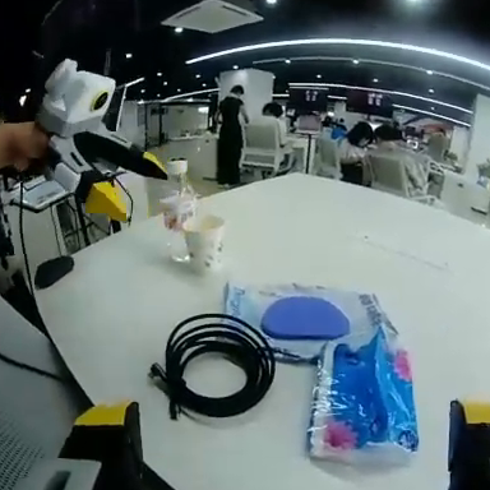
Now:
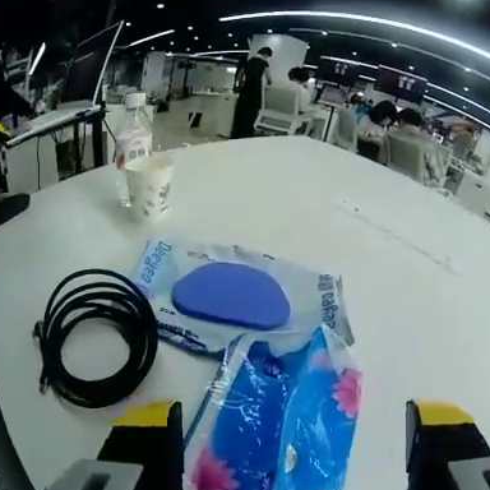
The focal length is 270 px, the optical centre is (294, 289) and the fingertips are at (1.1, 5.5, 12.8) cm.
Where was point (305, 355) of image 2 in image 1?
[375, 346]
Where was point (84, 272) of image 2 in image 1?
[194, 318]
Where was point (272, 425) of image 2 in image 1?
[366, 394]
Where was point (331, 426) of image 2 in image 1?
[400, 389]
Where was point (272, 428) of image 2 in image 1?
[367, 395]
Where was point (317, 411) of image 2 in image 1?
[389, 381]
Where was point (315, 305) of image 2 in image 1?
[364, 316]
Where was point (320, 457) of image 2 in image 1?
[400, 408]
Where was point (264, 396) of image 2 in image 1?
[354, 378]
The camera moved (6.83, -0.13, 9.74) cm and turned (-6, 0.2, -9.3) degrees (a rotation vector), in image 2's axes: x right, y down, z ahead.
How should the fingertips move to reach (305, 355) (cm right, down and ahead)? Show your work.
In image 1: (375, 346)
Lens distortion: too large to triangulate
Depth by eye ≈ 17.1 cm
Right of the camera = (x - centre x) * depth / focal length = (305 - 294) * 17.1 / 270 = 0.7 cm
Down from the camera = (y - centre y) * depth / focal length = (355 - 289) * 17.1 / 270 = 4.2 cm
From the fingertips = (right, down, depth) - fingertips = (0.7, 4.2, 17.1) - (1.1, 5.5, 12.8) = (-0.4, -1.3, 4.3) cm
Is that point where the fingertips would close? no
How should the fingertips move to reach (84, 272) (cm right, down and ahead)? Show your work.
In image 1: (194, 318)
Lens distortion: too large to triangulate
Depth by eye ≈ 21.4 cm
Right of the camera ≈ -21.3 cm
Down from the camera ≈ -1.7 cm
From the fingertips = (right, down, depth) - fingertips = (-21.3, -1.7, 21.4) - (1.1, 5.5, 12.8) = (-22.4, -7.2, 8.6) cm
Is that point where the fingertips would close? no
